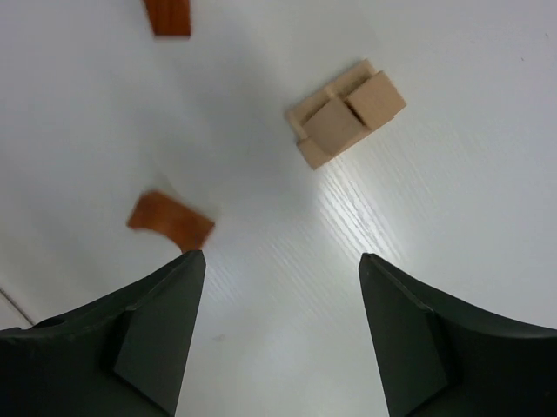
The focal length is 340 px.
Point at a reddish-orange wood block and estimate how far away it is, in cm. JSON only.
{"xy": [157, 213], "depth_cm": 27.4}
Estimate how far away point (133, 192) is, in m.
0.29
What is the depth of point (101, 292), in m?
0.30
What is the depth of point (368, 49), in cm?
26.6
